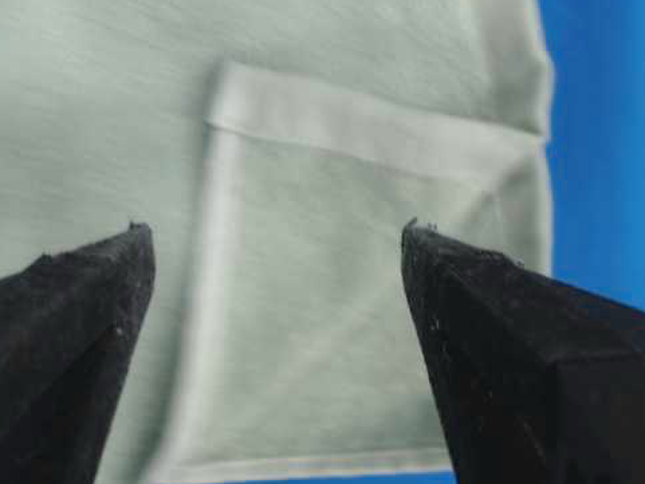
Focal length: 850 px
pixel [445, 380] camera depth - 14.4cm
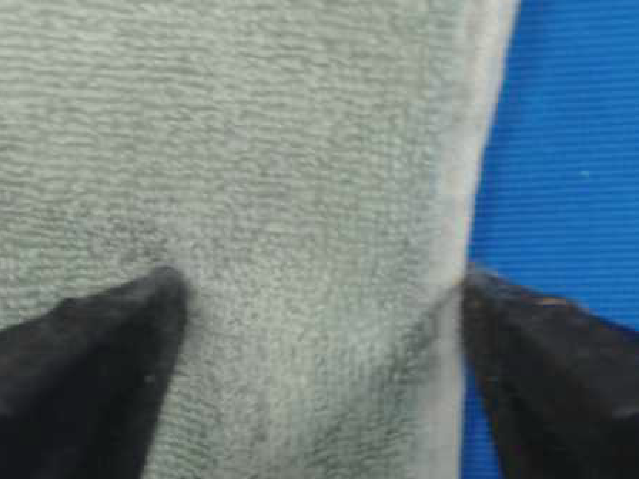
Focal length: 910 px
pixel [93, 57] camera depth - 16.8cm
